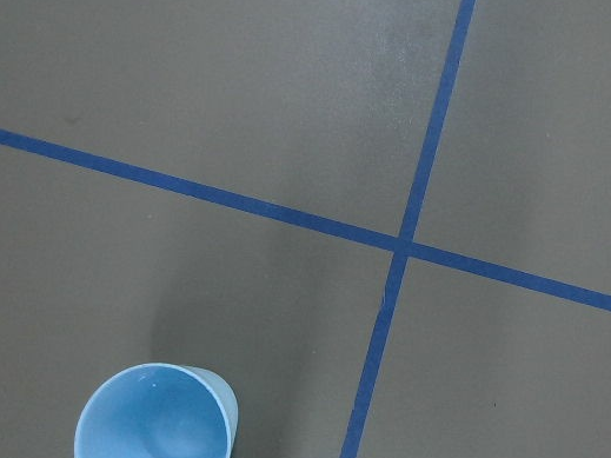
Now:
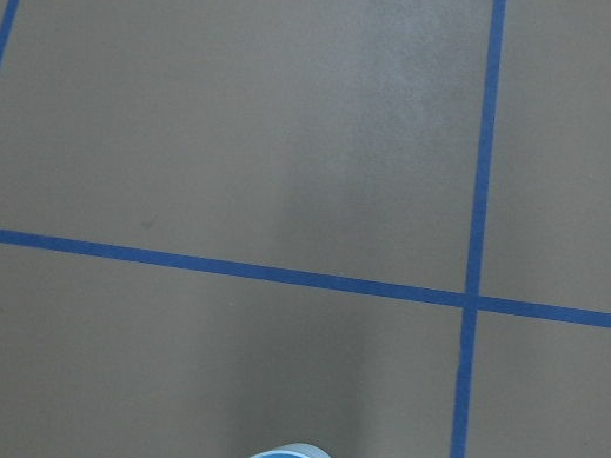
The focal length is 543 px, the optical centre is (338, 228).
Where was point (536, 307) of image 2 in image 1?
[469, 262]
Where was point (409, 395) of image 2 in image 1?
[322, 333]
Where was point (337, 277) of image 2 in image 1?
[267, 202]
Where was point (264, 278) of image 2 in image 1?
[190, 193]
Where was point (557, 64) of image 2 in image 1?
[534, 13]
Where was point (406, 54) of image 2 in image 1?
out of view
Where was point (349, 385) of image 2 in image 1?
[262, 315]
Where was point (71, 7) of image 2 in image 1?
out of view
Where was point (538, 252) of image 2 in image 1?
[481, 206]
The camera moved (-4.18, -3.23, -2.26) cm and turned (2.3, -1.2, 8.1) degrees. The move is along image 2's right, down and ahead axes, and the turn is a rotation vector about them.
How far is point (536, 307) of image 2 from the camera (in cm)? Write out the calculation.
Same point in image 1: (469, 262)
Lens distortion: small
Corrected for the turn = (469, 262) rotated by (-2.3, 1.2, -8.1) degrees = (486, 264)
Disparity in x = 486 - 536 = -50 px
Pixels from centre = 486 - 338 = 148 px
Depth = (focal length * move right - pixels from centre * move ahead) / disparity = (543 * (-4.18) - 148 * (-2.26)) / (-50) = (-2269.74 - (-334.48)) / (-50) = -1935.26 / (-50) = 38.7 cm
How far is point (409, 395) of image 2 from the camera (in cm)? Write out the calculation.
Same point in image 1: (322, 333)
Lens distortion: small
Corrected for the turn = (322, 333) rotated by (-2.3, 1.2, -8.1) degrees = (350, 356)
Disparity in x = 350 - 409 = -59 px
Pixels from centre = 350 - 338 = 12 px
Depth = (focal length * move right - pixels from centre * move ahead) / disparity = (543 * (-4.18) - 12 * (-2.26)) / (-59) = (-2269.74 - (-27.12)) / (-59) = -2242.62 / (-59) = 38.0 cm
